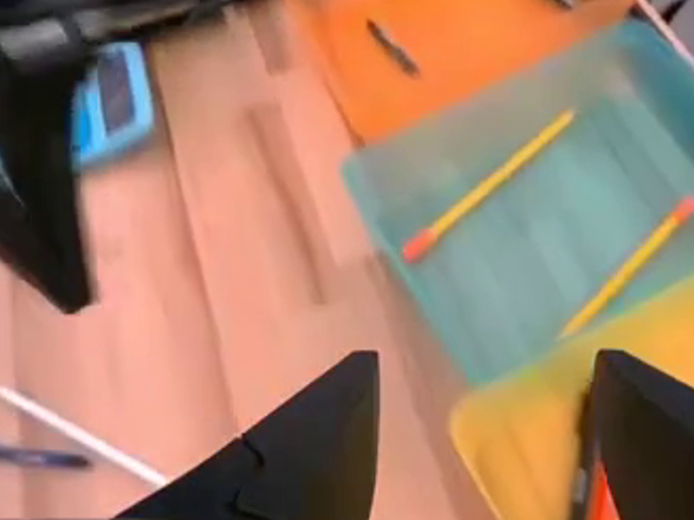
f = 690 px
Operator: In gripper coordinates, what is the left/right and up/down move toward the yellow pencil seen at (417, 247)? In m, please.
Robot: left by 0.025 metres, down by 0.114 metres
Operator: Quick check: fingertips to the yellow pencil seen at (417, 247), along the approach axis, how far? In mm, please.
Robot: 377 millimetres
